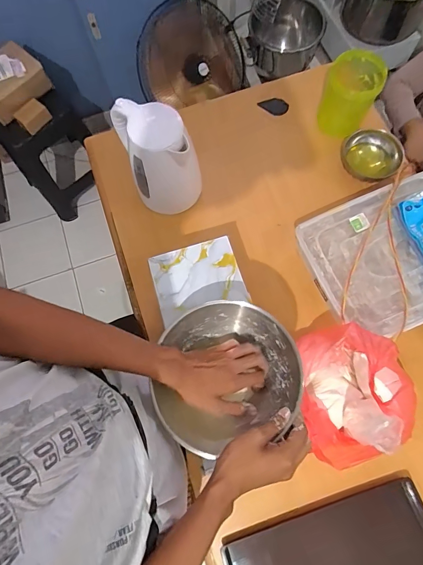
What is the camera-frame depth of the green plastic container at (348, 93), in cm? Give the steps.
Edges: (373, 52), (323, 133)
Physical size parallel to the image plane ~ 21.9 cm
Apparent size = sqrt((373 - 323)**2 + (133 - 52)**2) = 95 px
Focal length ~ 350 px
Depth = focal length * physical size / apparent size = 350 * 21.9 / 95 = 80.7 cm
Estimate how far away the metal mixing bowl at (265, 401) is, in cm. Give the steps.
Edges: (215, 300), (214, 459)
Physical size parallel to the image plane ~ 24.9 cm
Apparent size = sqrt((215 - 214)**2 + (459 - 300)**2) = 159 px
Depth = focal length * physical size / apparent size = 350 * 24.9 / 159 = 54.8 cm
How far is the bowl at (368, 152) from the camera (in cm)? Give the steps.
Edges: (340, 156), (404, 156)
Physical size parallel to the image plane ~ 14.7 cm
Apparent size = 404 - 340 = 64 px
Depth = focal length * physical size / apparent size = 350 * 14.7 / 64 = 80.4 cm
